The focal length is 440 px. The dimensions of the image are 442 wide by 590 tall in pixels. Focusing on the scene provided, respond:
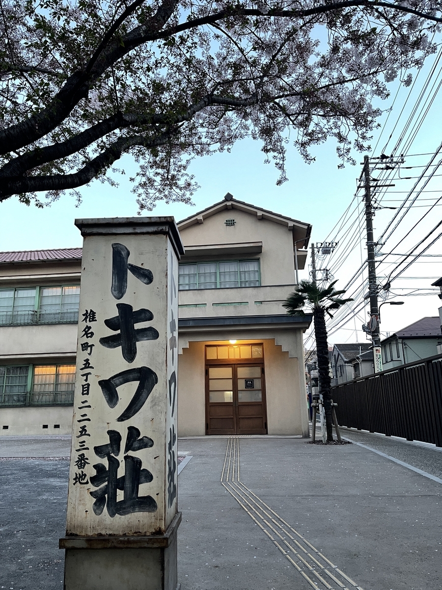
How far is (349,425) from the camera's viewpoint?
19.5 m

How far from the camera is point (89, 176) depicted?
5.59 meters

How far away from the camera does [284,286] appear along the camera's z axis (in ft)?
52.1

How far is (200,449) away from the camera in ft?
38.9

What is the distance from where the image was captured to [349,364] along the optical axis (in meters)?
43.8

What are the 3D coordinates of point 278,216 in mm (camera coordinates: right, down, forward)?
(2171, -2991, 16828)

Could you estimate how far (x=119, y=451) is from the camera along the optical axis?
308 cm

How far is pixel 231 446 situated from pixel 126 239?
10.1 metres

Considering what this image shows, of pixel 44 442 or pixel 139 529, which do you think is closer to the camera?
pixel 139 529

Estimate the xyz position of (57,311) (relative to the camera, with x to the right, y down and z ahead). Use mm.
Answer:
(-7312, 756, 19797)

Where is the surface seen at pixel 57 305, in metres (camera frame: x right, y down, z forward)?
(-7.34, 0.47, 19.88)

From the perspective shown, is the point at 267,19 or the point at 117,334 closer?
the point at 117,334

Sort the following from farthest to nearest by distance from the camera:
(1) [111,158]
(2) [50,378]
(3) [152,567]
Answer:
(2) [50,378] > (1) [111,158] > (3) [152,567]

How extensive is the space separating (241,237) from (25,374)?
11.3 meters

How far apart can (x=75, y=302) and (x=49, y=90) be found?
50.2ft

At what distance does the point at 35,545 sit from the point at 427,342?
3084 centimetres

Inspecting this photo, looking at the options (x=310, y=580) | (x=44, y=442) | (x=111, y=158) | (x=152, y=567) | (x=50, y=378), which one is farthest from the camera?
(x=50, y=378)

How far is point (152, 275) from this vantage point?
3377mm

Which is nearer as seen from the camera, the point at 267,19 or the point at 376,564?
the point at 376,564

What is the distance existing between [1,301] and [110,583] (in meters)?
19.8

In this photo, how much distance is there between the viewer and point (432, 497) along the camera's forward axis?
593 centimetres

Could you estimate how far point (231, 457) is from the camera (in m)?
10.0

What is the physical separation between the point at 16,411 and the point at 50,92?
672 inches
